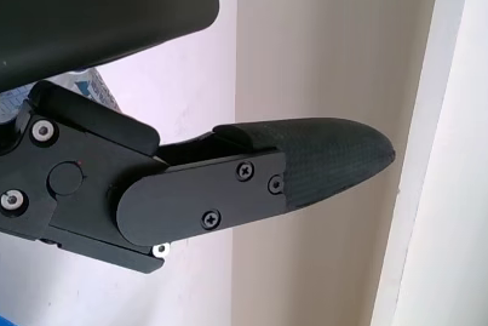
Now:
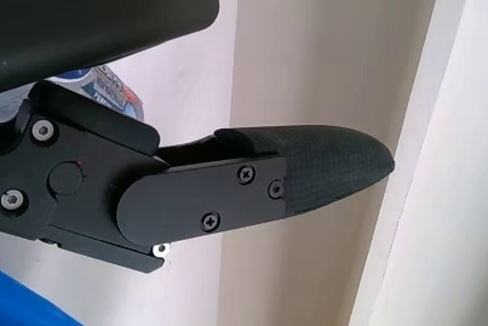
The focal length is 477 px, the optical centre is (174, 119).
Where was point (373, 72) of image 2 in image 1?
[372, 102]
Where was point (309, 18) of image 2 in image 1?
[306, 53]
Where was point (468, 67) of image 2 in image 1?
[464, 94]
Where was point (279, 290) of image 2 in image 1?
[292, 320]
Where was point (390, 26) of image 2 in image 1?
[385, 58]
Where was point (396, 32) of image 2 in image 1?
[391, 63]
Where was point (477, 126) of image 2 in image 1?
[479, 151]
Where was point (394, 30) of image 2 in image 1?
[389, 62]
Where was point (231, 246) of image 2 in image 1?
[243, 278]
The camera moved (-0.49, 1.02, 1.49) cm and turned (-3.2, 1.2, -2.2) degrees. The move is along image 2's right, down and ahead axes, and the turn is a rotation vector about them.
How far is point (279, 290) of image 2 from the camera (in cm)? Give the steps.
Match in image 1: (292, 320)
Lens distortion: small
With the camera's turn undone = (292, 320) rotated by (3.2, -1.2, 2.2) degrees = (272, 293)
Shift in x = 272 − 279 = -7 px, too small to triangulate
Depth by eye ≈ 62.7 cm
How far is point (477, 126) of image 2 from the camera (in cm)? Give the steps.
Match in image 1: (479, 151)
Lens distortion: small
With the camera's turn undone = (479, 151) rotated by (3.2, -1.2, 2.2) degrees = (463, 135)
Shift in x = 463 − 477 = -14 px
Pixels from centre = 463 − 174 = 289 px
Depth = (focal length × move right − pixels from centre × move ahead) / shift = (477 × (-0.49) − 289 × 1.49) / (-14) = (-233.73 − 430.61) / (-14) = -664.34 / (-14) = 47.5 cm
